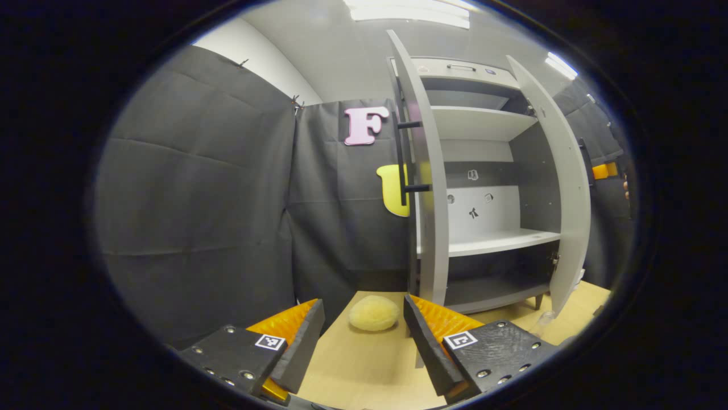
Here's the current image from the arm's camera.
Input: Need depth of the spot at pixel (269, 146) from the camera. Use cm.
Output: 92.1 cm.
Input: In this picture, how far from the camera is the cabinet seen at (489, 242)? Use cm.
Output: 47.9 cm.
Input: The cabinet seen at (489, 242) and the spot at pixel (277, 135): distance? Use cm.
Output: 125.5 cm.
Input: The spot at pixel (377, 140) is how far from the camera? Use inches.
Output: 39.6 in.
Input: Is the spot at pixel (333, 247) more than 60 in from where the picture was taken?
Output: No.
